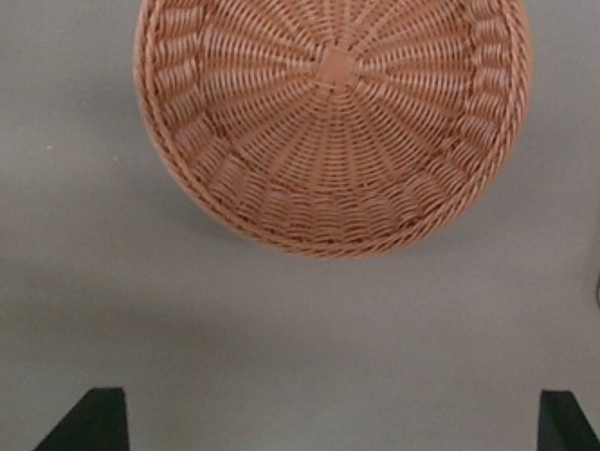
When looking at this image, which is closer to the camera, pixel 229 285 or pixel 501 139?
pixel 501 139

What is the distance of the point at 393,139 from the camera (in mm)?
568

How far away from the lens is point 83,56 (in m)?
0.57

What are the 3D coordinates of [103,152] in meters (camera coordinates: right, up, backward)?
(-0.161, 0.062, -0.601)

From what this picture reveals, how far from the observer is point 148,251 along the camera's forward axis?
2.067ft

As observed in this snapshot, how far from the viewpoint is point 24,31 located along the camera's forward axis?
0.57 meters

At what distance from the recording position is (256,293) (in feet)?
2.10

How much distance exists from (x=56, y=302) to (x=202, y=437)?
0.610ft

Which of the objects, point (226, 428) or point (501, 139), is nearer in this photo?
point (501, 139)

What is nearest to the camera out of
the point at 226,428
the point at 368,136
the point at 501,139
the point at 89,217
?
the point at 501,139

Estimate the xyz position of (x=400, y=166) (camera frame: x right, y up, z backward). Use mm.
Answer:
(84, 49, -575)

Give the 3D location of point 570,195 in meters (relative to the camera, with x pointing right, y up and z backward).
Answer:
(0.238, 0.026, -0.593)

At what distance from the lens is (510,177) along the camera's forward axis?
1.937 ft

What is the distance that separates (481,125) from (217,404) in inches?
14.15

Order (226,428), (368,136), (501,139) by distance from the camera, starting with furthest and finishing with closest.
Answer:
(226,428) > (368,136) > (501,139)

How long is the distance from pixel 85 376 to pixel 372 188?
0.32 metres

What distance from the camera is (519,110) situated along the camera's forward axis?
511 millimetres

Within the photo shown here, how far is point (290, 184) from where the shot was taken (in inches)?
23.08

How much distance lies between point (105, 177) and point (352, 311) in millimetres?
243

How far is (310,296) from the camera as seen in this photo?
63.9 centimetres

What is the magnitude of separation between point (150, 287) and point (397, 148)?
251mm

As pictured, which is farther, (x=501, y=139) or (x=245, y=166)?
(x=245, y=166)

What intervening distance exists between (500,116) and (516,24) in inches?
2.81
